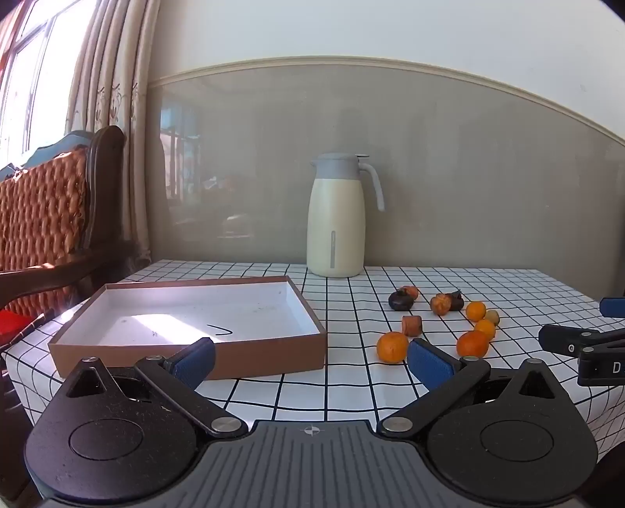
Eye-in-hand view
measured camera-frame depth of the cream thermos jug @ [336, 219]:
614 millimetres
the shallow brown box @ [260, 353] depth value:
295 millimetres
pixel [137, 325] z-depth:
383 millimetres
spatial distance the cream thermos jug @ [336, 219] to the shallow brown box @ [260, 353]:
388 millimetres
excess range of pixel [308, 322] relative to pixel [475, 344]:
64 millimetres
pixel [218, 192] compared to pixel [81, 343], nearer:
Pixel [81, 343]
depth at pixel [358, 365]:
329 millimetres
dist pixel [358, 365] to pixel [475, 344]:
148 millimetres
